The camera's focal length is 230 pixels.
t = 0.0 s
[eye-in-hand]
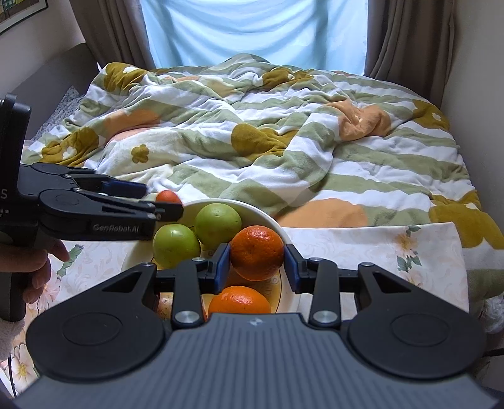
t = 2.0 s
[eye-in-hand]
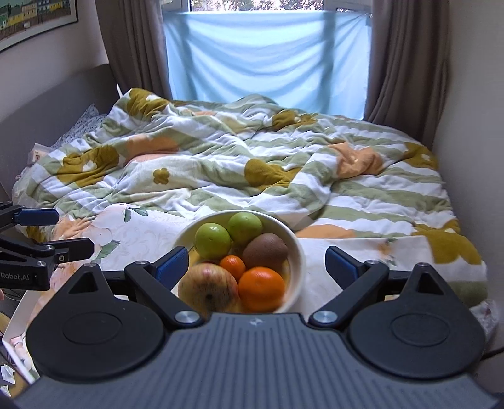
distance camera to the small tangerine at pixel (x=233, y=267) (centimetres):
29.0
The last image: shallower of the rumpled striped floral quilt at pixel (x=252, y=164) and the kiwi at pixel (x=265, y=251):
kiwi
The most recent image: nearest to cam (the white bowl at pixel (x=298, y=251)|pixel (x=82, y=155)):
white bowl at pixel (x=298, y=251)
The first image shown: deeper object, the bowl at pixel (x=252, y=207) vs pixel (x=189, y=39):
pixel (x=189, y=39)
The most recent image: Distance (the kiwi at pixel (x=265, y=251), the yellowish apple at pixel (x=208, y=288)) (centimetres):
9.6
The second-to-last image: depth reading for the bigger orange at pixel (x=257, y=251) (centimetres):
12.5
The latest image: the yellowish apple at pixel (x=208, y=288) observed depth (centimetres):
23.7
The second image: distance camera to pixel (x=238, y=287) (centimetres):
26.4
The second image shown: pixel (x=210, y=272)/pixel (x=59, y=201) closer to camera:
pixel (x=210, y=272)
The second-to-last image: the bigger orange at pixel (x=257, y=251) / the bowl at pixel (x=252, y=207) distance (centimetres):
13.6
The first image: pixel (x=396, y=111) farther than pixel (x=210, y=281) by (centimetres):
57.8
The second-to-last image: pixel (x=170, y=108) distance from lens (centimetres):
75.9
